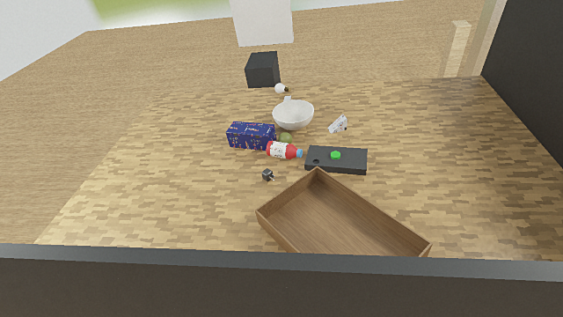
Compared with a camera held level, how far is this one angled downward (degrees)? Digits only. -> 41
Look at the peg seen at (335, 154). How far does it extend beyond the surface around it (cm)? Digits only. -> 0.9
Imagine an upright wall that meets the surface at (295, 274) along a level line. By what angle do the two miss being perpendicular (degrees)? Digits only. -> 88
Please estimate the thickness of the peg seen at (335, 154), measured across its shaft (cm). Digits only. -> 3.4
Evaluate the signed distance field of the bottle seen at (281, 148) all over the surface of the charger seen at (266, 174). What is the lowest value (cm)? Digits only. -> 7.5
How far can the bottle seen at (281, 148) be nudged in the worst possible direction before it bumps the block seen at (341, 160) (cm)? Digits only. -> 1.9
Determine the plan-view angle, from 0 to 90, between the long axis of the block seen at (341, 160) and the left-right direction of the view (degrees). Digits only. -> 14
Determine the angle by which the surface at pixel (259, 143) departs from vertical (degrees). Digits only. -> 0
